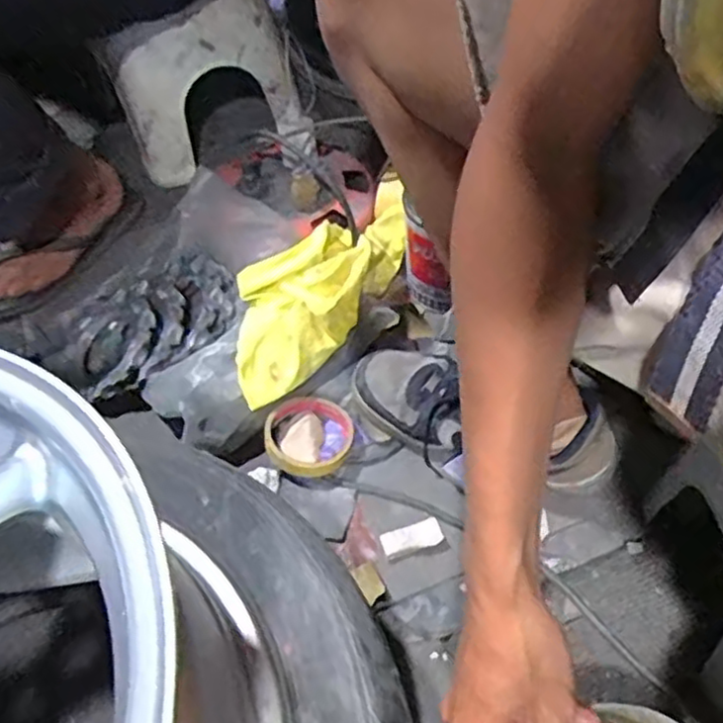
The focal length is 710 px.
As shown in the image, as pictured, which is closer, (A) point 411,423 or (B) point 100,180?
(A) point 411,423

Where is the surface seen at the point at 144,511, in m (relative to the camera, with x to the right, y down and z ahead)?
(-0.089, 0.063, 0.302)

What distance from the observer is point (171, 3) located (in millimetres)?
901

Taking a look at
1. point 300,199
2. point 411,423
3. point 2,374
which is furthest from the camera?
point 300,199

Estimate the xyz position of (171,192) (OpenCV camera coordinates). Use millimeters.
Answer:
(-250, -224, 971)

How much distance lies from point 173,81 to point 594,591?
2.440ft

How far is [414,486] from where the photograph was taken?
68.2 centimetres

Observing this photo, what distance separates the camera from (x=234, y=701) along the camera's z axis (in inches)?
16.24

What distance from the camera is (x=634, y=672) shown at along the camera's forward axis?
54.6cm

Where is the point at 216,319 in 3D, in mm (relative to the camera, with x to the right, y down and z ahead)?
(-148, -42, 745)

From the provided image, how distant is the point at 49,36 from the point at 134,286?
283 mm

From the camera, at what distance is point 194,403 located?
27.24 inches

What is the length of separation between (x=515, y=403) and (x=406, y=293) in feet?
1.611

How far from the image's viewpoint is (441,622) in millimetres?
602

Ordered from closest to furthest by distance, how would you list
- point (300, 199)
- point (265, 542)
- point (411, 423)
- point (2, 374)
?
point (2, 374)
point (265, 542)
point (411, 423)
point (300, 199)

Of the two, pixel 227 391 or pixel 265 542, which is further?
pixel 227 391

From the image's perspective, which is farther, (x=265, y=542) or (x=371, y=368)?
(x=371, y=368)

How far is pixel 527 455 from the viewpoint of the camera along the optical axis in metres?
0.377

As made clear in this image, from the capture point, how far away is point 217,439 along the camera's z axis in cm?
70.2

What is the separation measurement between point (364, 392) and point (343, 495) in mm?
102

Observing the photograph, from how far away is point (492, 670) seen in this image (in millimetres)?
371

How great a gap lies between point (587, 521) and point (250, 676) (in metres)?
0.354

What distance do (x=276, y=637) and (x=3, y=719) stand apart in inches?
12.09
